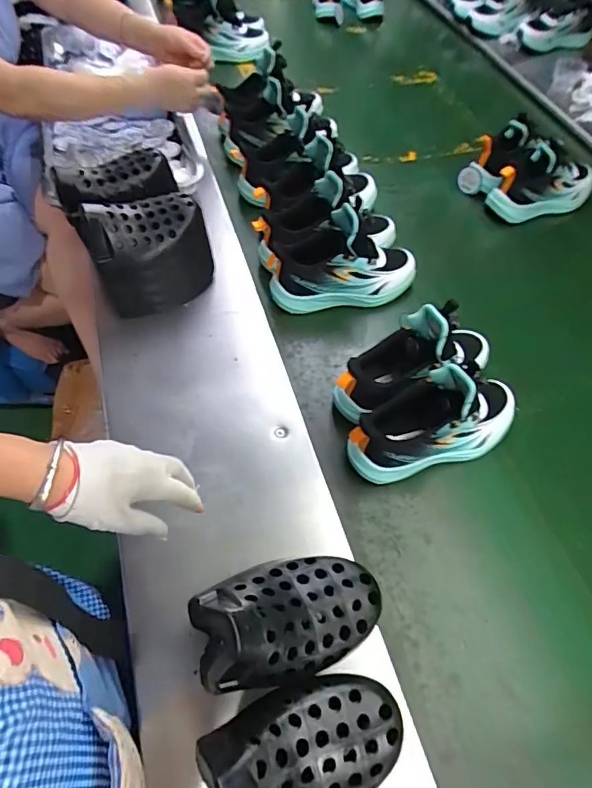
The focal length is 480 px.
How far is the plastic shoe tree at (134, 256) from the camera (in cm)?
67.0
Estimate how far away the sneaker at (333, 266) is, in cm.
69.7
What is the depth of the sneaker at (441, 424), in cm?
56.6
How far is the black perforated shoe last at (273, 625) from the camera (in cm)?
31.3
